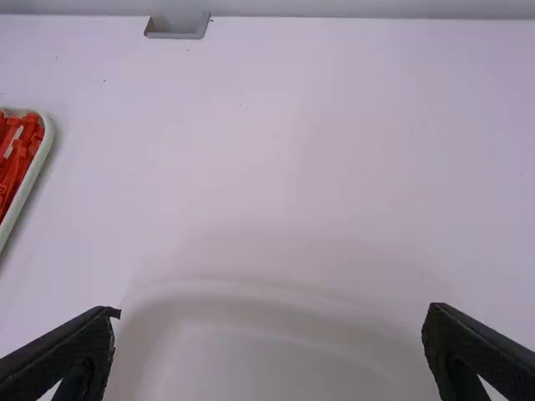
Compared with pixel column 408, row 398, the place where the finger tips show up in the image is higher.
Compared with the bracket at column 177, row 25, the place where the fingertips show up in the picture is lower.
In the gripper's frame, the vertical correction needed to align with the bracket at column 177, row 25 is 0.093 m up.
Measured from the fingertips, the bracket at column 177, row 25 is 0.346 m away.
